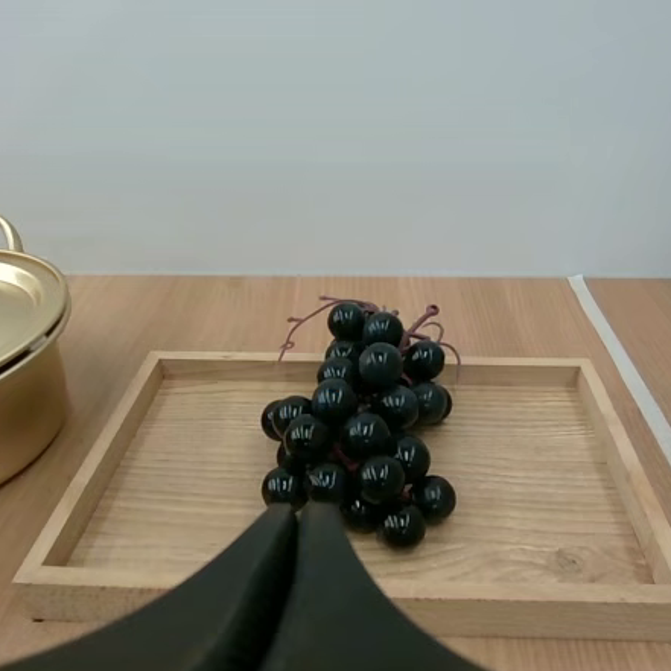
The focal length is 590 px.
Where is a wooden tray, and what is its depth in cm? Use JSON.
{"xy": [546, 502], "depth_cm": 27.3}
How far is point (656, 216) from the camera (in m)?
0.442
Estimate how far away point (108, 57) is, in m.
0.388
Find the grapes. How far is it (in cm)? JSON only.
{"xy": [362, 426], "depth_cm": 25.0}
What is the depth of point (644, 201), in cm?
43.5
